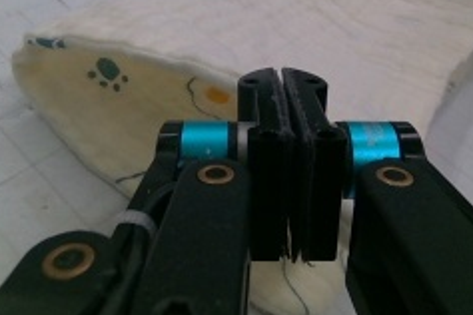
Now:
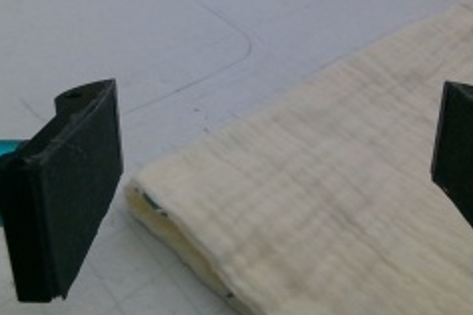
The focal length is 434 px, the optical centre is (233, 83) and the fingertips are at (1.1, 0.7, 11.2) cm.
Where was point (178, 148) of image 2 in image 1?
[26, 14]
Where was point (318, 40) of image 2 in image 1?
out of view
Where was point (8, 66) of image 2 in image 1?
out of view
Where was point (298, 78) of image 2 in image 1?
out of view
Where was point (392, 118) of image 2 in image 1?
[287, 2]
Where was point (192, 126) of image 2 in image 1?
out of view
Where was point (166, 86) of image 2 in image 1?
out of view
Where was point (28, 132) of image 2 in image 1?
out of view
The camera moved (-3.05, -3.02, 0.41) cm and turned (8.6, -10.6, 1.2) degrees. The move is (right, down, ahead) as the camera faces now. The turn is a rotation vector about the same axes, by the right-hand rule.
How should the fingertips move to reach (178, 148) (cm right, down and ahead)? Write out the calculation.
Match in image 1: (26, 14)
Lens distortion: small
With the camera's turn undone = (26, 14) rotated by (-8.6, 10.6, -1.2) degrees = (119, 85)
Disparity in y = 85 - 148 = -63 px
Pixels from centre = 85 - 83 = 2 px
Depth = (focal length * move down - pixels from centre * move ahead) / disparity = (434 * (-3.02) - 2 * 0.41) / (-63) = (-1310.68 - 0.82) / (-63) = -1311.5 / (-63) = 20.8 cm
Right of the camera = (x - centre x) * depth / focal length = (178 - 233) * 20.8 / 434 = -2.6 cm
Down from the camera = (y - centre y) * depth / focal length = (148 - 83) * 20.8 / 434 = 3.1 cm
From the fingertips = (right, down, depth) - fingertips = (-2.6, 3.1, 20.8) - (1.1, 0.7, 11.2) = (-3.7, 2.4, 9.6) cm
Would the fingertips close on that exact spot? no
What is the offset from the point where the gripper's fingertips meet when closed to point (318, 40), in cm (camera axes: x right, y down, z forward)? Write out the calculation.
Match in image 1: out of view, so can't triangulate
Estimated depth: about 30.9 cm
Right of the camera = (x - centre x) * depth / focal length = (318 - 233) * 30.9 / 434 = 6.1 cm
Down from the camera = (y - centre y) * depth / focal length = (40 - 83) * 30.9 / 434 = -3.1 cm
From the fingertips = (right, down, depth) - fingertips = (6.1, -3.1, 30.9) - (1.1, 0.7, 11.2) = (5.0, -3.8, 19.7) cm
Would the fingertips close on that exact spot? no
